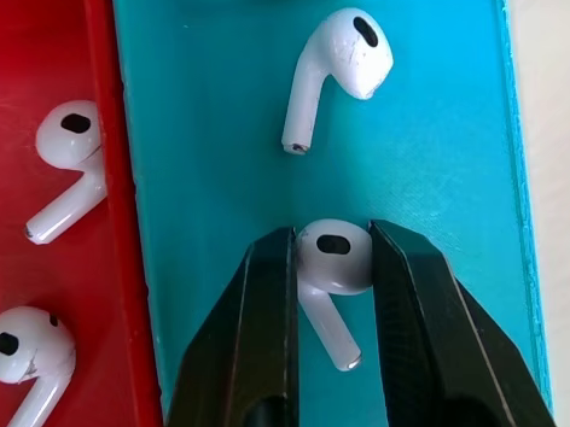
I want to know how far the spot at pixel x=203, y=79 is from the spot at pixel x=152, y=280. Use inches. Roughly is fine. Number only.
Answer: 2
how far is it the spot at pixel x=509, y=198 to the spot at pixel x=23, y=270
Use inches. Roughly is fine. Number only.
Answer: 5
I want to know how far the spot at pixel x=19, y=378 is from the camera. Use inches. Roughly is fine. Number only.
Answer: 4
